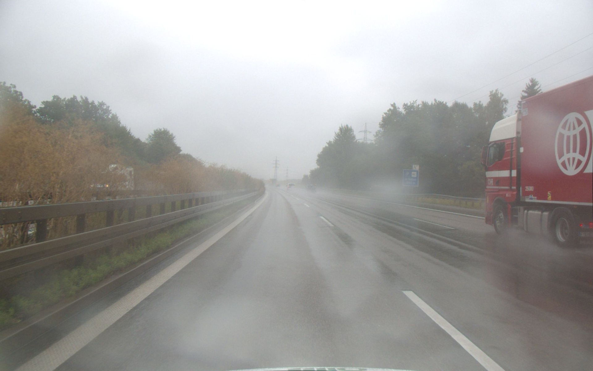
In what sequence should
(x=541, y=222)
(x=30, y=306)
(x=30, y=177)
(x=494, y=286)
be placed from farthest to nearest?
1. (x=541, y=222)
2. (x=494, y=286)
3. (x=30, y=177)
4. (x=30, y=306)

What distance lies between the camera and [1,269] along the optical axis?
5278mm

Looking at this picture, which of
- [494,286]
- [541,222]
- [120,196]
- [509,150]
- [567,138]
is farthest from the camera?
[509,150]

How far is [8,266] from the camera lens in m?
5.39

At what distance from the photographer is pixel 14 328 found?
4.81m

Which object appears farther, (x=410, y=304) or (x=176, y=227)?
(x=176, y=227)

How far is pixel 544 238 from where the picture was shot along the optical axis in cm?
1246

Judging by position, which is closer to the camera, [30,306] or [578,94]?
[30,306]

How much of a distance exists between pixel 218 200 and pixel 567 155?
16.0m

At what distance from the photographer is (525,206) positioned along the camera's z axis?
14.9 metres

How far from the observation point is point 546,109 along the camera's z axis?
13.8m

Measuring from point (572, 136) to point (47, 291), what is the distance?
12037 millimetres

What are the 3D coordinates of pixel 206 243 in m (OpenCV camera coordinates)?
(-2.49, 1.52, 13.01)

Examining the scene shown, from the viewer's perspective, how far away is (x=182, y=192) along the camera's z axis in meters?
19.5

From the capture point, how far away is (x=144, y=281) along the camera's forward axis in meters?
7.83

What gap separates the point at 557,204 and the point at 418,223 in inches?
2007

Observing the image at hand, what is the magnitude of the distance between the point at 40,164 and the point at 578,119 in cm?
1185

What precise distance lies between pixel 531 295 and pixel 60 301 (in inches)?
514

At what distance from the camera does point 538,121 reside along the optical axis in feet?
48.2

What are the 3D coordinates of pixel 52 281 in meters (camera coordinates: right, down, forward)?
(-3.36, 1.26, 6.72)

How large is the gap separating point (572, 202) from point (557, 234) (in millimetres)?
917

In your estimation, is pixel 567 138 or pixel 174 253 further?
pixel 567 138

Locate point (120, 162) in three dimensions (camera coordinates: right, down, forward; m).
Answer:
(-4.15, -0.43, 11.46)
